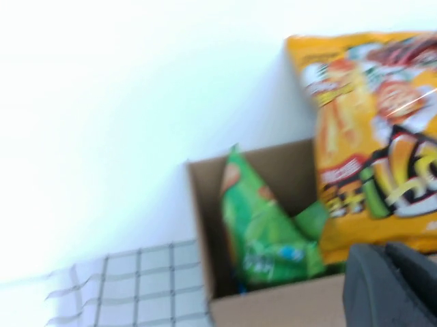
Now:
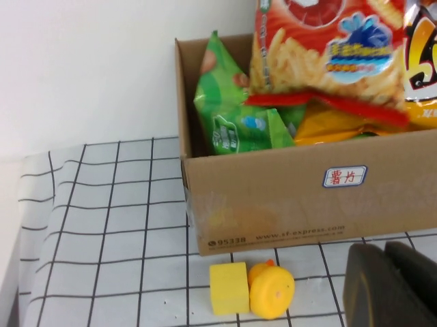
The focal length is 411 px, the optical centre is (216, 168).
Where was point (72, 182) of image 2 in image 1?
[97, 300]
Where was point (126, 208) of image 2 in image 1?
[152, 326]
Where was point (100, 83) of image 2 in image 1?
[119, 201]
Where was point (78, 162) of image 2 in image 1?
[101, 276]
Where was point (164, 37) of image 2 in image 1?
[177, 157]
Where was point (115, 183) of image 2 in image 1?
[139, 297]
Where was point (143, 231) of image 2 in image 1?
out of view
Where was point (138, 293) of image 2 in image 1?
out of view
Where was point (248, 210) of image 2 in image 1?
out of view
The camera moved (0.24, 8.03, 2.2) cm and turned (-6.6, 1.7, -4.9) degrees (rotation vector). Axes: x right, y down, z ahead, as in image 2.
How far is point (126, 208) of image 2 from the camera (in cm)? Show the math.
Match in image 1: (152, 326)
Lens distortion: small
Without the rotation = (152, 326) rotated by (6.6, -1.7, 4.9) degrees = (131, 268)
Disparity in y = 268 − 208 = 60 px
Pixels from centre = 268 − 168 = 100 px
Depth = (focal length × move down − pixels from centre × move ahead) ÷ disparity = (411 × 8.03 − 100 × 2.2) ÷ 60 = (3300.33 − 220) ÷ 60 = 3080.33 ÷ 60 = 51.3 cm
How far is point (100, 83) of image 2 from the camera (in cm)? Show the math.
Match in image 1: (119, 201)
Lens distortion: small
Without the rotation = (119, 201) rotated by (6.6, -1.7, 4.9) degrees = (106, 145)
Disparity in y = 145 − 83 = 62 px
Pixels from centre = 145 − 168 = -23 px
Depth = (focal length × move down − pixels from centre × move ahead) ÷ disparity = (411 × 8.03 − (-23) × 2.2) ÷ 62 = (3300.33 − (-50.6)) ÷ 62 = 3350.93 ÷ 62 = 54.0 cm
